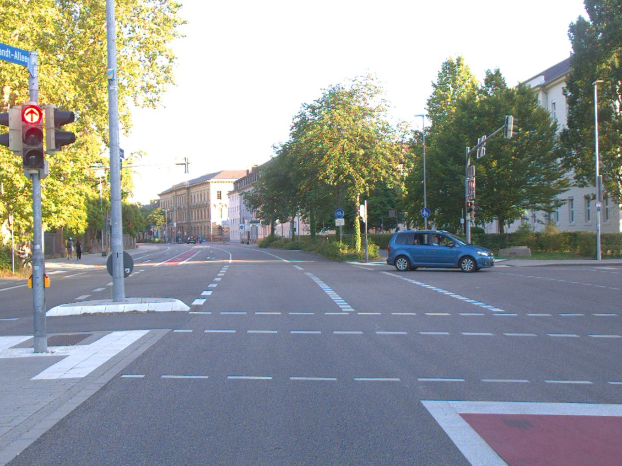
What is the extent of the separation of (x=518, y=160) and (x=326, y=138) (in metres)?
11.4

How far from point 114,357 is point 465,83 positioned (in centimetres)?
4901

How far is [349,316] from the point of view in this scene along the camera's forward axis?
14383 millimetres

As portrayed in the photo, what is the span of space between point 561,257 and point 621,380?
32.3 meters

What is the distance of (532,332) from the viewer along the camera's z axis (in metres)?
12.2

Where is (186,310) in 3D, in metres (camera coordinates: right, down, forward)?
(-2.58, 1.52, 15.21)

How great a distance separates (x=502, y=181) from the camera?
4435 cm

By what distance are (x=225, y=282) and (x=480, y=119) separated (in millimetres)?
27669

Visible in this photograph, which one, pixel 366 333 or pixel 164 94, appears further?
pixel 164 94

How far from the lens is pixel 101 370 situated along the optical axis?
837cm

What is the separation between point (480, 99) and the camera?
46946 mm

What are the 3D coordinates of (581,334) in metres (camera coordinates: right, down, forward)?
(4.37, 1.56, 12.11)

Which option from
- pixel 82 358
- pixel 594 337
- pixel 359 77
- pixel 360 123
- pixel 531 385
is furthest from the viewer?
pixel 359 77

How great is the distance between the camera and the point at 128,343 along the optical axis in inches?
410

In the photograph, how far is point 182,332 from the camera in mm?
11741

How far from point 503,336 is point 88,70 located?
41014 mm

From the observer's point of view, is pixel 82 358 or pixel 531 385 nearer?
pixel 531 385

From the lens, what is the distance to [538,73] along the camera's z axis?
215 ft

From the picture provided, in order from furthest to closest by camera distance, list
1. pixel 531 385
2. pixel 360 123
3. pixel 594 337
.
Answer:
pixel 360 123, pixel 594 337, pixel 531 385

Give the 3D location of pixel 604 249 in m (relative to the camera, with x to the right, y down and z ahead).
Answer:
(15.18, 0.83, 38.86)

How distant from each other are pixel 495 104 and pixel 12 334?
3912cm

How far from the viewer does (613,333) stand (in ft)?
40.4

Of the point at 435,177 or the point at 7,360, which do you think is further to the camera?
the point at 435,177
